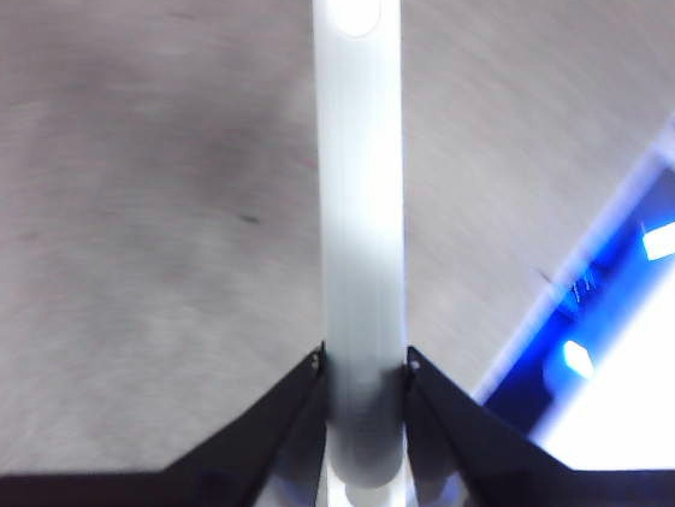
Distance from camera: which is greater, the spot at pixel x=309, y=322 or the brush handle near x=360, y=205?
It would be the spot at pixel x=309, y=322.
Distance from camera: which is greater, the spot at pixel x=384, y=151 or the spot at pixel x=82, y=17?
It would be the spot at pixel x=82, y=17.
If I'm looking through this camera, how far away is the spot at pixel x=202, y=80?
30.3 centimeters from the camera.
